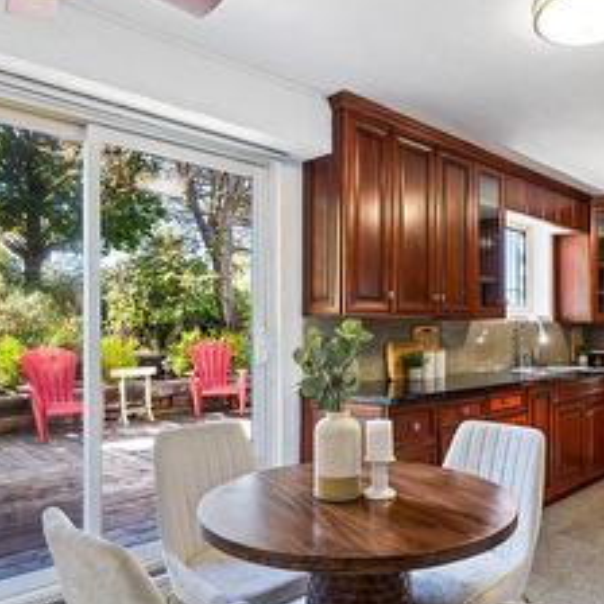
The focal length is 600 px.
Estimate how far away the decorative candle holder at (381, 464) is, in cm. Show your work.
Endpoints: (380, 418), (379, 500)
True size ~ 23.0 cm
Size in the image = sqrt((380 - 379)**2 + (500 - 418)**2) = 82 px
Distance = focal length * true size / size in the image = 600 * 23.0 / 82 = 168.3 cm
